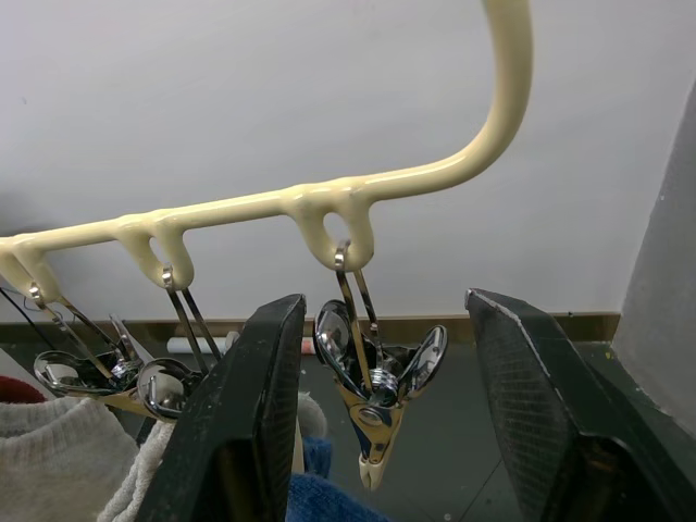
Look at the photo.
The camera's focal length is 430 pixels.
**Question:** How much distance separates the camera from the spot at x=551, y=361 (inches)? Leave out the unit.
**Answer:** 2.7

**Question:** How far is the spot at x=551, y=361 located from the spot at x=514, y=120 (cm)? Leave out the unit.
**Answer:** 5.2

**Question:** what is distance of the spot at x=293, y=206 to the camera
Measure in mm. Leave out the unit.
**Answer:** 118

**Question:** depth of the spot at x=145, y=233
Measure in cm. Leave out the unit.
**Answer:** 13.7

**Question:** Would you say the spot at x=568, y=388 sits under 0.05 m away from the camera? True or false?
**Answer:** False.

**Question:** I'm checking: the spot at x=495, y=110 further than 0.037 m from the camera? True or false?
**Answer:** True.

